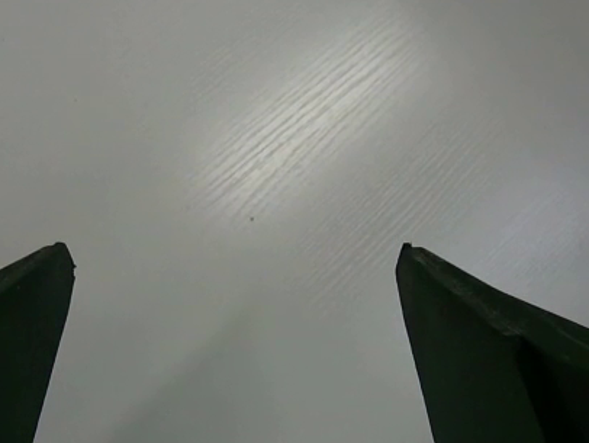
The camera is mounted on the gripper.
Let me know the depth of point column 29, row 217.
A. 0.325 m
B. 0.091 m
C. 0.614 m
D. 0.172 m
A.
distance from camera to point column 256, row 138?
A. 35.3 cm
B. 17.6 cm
A.
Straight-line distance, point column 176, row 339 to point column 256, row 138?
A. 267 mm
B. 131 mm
B.
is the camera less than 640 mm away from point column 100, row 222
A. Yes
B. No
A.
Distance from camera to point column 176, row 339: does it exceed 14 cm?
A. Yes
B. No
A.
